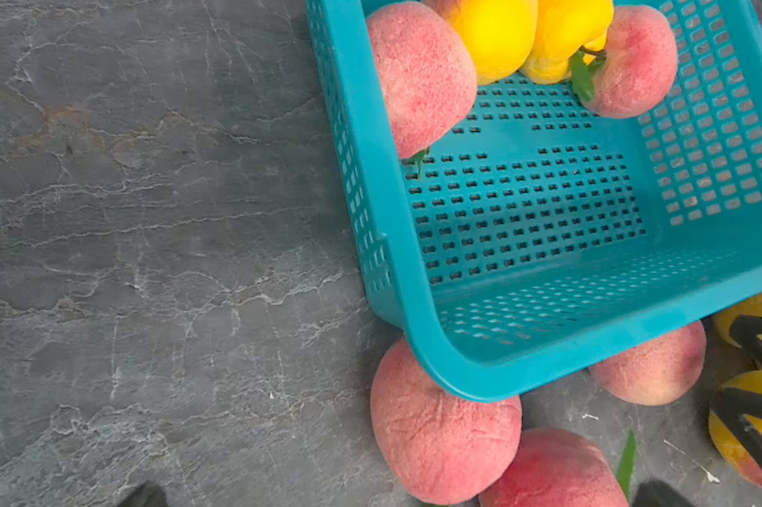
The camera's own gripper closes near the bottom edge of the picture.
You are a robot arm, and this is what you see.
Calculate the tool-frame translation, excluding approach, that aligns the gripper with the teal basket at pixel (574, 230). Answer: You'd move 5 in to the right and 3 in down.
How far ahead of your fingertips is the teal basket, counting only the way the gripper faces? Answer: Roughly 10 in.
